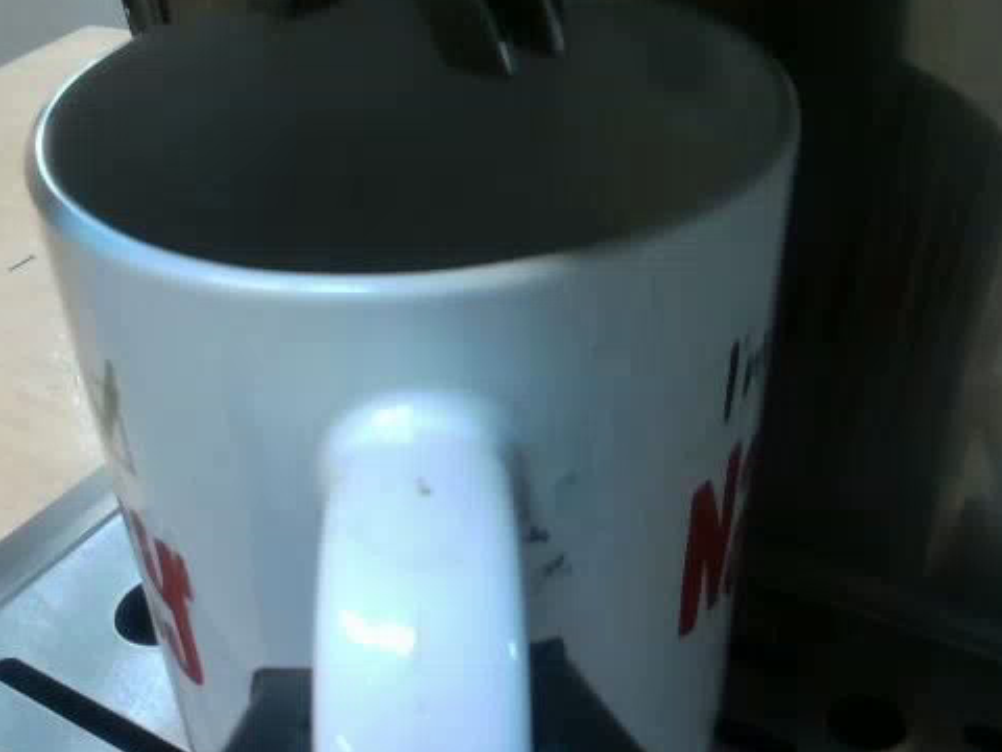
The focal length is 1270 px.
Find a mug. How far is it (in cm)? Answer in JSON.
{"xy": [422, 326], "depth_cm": 11.4}
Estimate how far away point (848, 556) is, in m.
0.204
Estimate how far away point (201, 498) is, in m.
0.132
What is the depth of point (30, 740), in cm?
20.2
